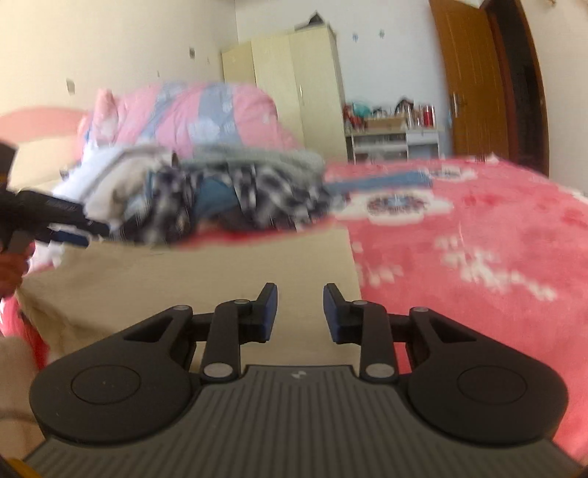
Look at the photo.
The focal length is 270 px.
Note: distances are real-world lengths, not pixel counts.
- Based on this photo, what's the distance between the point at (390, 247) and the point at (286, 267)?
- ~14.4cm
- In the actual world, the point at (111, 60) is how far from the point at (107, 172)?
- ~128.9cm
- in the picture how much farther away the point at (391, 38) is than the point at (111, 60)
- ~101.4cm
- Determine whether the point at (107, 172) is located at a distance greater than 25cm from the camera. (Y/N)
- Y
